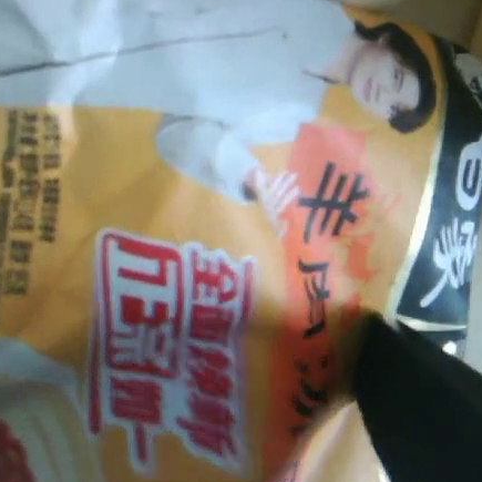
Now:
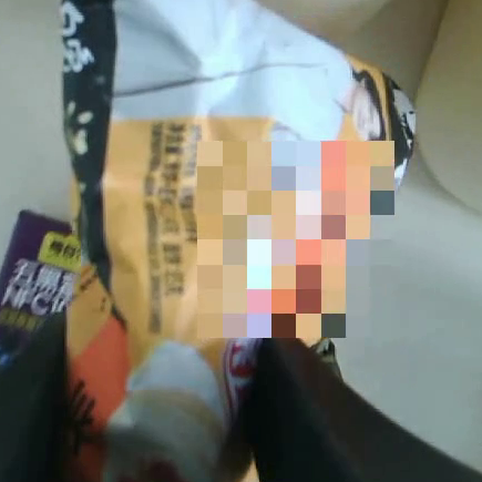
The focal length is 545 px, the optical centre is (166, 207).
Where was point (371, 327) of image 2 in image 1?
hidden
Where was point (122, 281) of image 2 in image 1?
moved
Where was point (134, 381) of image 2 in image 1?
moved
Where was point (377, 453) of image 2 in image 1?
on the gripper
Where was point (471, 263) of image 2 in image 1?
out of view
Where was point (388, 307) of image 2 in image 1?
hidden
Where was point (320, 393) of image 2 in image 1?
on the gripper
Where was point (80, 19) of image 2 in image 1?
moved
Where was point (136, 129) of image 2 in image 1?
moved
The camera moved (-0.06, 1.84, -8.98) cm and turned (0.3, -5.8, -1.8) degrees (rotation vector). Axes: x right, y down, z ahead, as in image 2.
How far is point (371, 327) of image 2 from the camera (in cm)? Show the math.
Same point in image 1: hidden, so can't triangulate
Depth by eye ~ 25.0 cm
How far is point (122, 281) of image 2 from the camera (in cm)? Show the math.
Same point in image 1: it moved, so can't triangulate
Depth by eye ~ 8.2 cm
